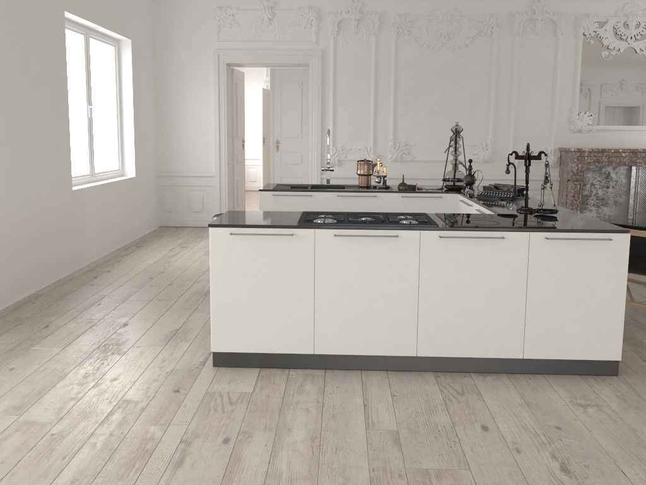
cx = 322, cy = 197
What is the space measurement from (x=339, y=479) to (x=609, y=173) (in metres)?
7.35

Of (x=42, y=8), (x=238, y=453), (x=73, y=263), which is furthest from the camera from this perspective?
(x=73, y=263)

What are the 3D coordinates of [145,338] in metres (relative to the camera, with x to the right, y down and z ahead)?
(-1.23, 0.98, 3.87)

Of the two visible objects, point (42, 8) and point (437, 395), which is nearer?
point (437, 395)

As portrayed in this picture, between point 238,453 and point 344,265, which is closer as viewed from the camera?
point 238,453

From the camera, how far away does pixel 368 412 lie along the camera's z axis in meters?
2.87

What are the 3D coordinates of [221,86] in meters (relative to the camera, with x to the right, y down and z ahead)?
(-1.47, -1.62, 8.11)

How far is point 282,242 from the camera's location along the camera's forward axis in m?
3.29

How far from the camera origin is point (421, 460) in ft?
8.08

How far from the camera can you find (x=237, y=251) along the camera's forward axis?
10.9ft

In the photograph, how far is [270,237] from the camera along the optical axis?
329 centimetres

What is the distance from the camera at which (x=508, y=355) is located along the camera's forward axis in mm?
3330

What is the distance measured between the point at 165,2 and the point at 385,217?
19.5 ft

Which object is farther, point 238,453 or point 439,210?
point 439,210

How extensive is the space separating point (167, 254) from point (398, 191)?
9.49 feet

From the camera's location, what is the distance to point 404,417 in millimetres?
2832

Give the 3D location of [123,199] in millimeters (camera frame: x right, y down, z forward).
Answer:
(-2511, 18, 7013)

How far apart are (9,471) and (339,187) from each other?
156 inches

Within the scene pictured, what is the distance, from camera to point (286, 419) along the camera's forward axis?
2803mm

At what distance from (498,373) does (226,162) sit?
5712 mm

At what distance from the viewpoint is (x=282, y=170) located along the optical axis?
880 centimetres

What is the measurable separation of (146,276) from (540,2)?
6362mm

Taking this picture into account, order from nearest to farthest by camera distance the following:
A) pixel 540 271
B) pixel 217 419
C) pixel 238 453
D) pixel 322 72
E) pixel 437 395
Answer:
pixel 238 453
pixel 217 419
pixel 437 395
pixel 540 271
pixel 322 72
